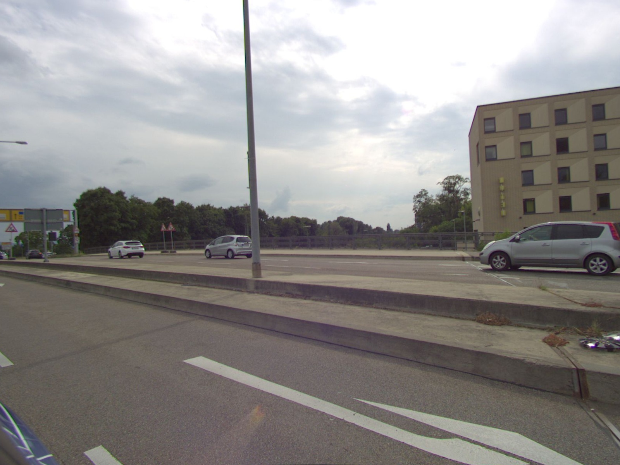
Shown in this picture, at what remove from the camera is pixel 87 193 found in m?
70.5

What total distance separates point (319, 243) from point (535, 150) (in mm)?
24101

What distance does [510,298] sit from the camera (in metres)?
5.30

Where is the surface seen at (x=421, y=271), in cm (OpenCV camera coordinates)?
(369, 127, 1275)

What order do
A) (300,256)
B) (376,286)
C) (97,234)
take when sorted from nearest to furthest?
(376,286)
(300,256)
(97,234)

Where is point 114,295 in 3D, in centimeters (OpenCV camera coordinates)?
(-530, 167, 1066)

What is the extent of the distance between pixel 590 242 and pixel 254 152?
941cm

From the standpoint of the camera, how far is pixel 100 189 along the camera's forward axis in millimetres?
74074

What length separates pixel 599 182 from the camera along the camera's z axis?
117 feet

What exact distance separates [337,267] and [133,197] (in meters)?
74.9

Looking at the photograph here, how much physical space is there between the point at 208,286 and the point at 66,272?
11913mm

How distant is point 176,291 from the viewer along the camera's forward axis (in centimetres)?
970

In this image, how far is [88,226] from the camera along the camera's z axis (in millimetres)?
68596

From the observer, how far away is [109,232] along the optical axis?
70.1 metres

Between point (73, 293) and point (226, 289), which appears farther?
point (73, 293)

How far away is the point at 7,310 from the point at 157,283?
348 cm

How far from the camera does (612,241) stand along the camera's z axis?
33.4 ft

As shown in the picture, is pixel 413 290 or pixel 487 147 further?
pixel 487 147

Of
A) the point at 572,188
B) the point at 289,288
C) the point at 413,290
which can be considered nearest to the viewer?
the point at 413,290

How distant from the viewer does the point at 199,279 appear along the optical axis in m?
10.5

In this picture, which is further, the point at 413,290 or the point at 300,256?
the point at 300,256

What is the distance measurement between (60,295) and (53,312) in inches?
153

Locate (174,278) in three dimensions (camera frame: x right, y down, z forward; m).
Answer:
(-3.94, 1.32, 11.38)
